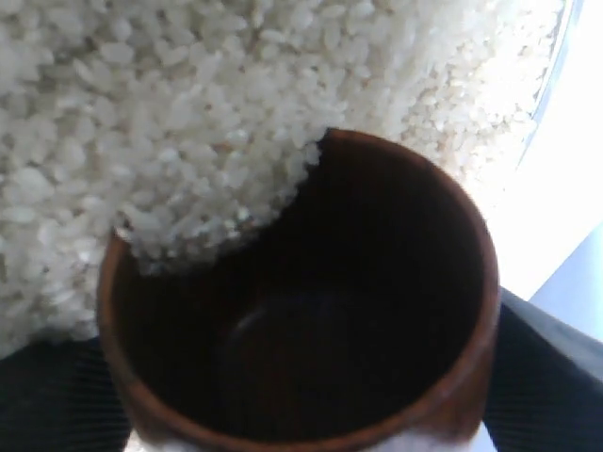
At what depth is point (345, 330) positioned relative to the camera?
12.7 centimetres

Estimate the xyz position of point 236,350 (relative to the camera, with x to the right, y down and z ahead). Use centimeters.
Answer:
(-1.7, 3.8, 12.4)

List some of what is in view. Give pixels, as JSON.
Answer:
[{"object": "wooden cup", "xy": [443, 386]}, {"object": "rice", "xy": [189, 113]}]

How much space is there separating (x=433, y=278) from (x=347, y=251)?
24 mm

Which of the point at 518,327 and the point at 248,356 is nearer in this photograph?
the point at 518,327

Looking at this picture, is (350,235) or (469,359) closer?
(469,359)

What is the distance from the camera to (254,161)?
0.099m

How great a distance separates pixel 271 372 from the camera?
0.401 ft

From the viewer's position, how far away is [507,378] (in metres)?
0.094

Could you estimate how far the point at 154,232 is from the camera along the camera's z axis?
0.094 metres

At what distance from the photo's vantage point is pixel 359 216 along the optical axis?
0.372ft

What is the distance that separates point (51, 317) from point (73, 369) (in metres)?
0.012

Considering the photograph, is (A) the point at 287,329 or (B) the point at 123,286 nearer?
(B) the point at 123,286

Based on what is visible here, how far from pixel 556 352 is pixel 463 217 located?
2.8cm

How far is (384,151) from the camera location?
0.328 ft

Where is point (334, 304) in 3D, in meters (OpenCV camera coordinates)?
(0.009, 0.027, 0.130)

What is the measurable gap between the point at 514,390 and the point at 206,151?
76 millimetres

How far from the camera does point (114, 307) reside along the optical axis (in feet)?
0.276
